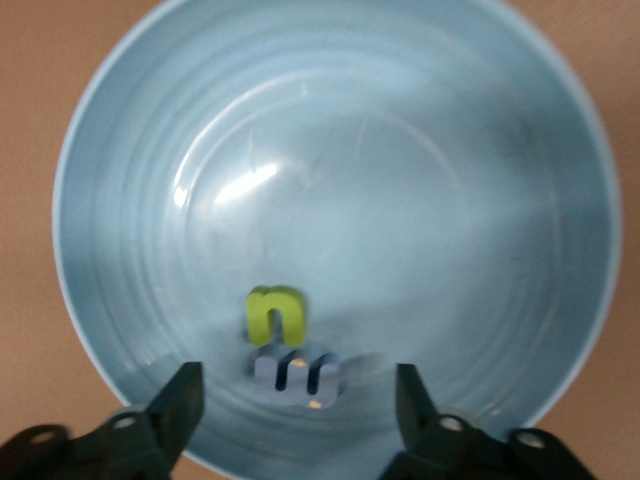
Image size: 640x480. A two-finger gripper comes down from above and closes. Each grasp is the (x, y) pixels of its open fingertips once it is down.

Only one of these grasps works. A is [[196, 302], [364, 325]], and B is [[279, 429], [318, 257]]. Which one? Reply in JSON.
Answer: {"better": "A", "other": "blocked"}

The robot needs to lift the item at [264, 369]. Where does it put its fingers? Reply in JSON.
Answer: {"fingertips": [[234, 367], [336, 331]]}

